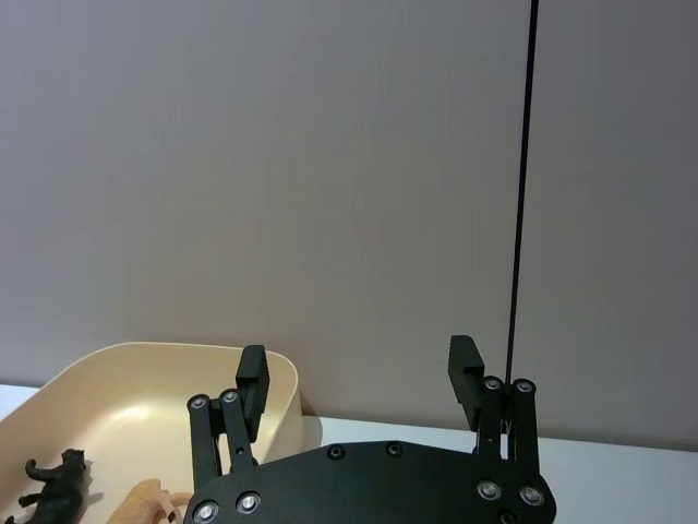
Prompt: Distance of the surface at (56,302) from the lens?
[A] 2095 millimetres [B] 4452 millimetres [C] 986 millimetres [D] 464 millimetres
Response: [D]

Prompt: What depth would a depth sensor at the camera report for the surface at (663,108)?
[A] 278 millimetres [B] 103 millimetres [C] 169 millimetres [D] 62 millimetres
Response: [A]

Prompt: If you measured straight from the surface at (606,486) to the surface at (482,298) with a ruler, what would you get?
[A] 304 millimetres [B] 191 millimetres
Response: [B]

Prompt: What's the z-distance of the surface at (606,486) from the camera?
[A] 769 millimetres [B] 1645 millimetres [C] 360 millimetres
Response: [C]

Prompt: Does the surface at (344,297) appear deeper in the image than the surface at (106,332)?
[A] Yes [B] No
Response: [B]

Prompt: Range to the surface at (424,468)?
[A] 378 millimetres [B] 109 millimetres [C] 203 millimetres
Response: [B]

